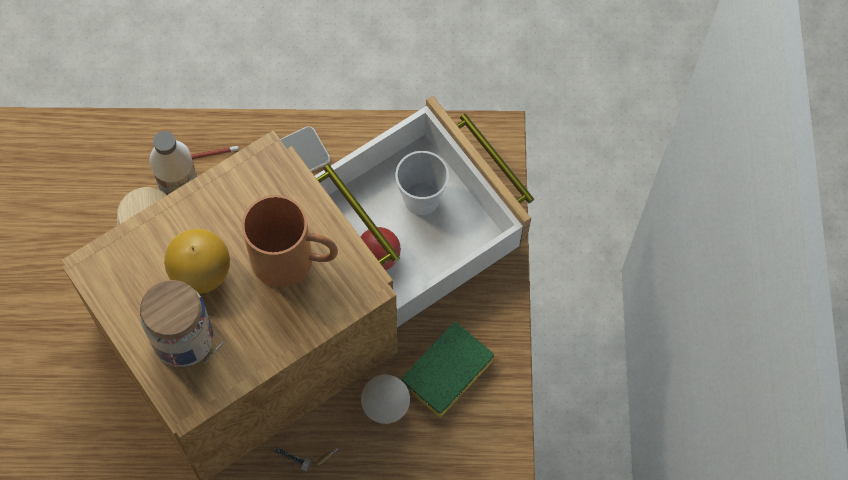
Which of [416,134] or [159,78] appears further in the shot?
[159,78]

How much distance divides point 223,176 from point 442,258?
1.182 ft

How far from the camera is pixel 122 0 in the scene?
3090 millimetres

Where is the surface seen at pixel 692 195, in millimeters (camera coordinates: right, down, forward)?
(388, -64, 2155)

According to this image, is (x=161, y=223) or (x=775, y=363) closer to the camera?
(x=775, y=363)

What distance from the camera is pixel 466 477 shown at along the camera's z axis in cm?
202.5

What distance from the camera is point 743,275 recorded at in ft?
5.979

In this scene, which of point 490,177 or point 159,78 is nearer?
point 490,177

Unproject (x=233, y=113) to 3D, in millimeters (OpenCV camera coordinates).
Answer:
(-286, -190, 2235)

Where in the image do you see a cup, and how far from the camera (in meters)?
(422, 181), 2.165 meters

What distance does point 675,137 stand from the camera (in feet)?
7.534

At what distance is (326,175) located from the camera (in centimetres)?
200.6

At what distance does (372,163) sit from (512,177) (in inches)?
8.15

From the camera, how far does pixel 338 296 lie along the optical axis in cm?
187.7

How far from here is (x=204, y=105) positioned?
2.998 m

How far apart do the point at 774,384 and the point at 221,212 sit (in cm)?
72.8

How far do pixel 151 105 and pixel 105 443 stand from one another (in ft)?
3.643

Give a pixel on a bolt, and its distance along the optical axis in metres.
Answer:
(303, 462), 2.018 metres

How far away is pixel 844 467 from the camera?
1448 millimetres
